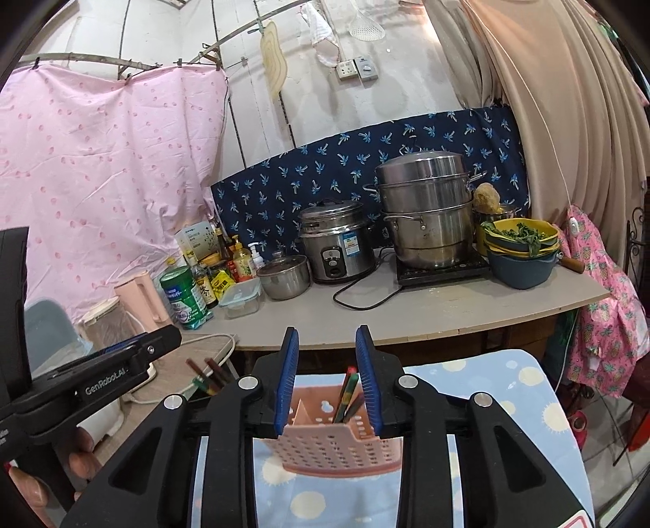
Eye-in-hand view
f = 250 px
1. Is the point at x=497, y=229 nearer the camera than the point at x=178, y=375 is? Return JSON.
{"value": false}
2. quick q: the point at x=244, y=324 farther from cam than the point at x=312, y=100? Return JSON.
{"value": false}
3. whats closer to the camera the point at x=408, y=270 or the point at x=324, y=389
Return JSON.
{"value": "point at x=324, y=389"}
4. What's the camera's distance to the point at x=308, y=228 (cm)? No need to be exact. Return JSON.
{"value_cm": 83}
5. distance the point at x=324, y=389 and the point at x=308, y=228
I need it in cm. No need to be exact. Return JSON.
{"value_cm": 61}
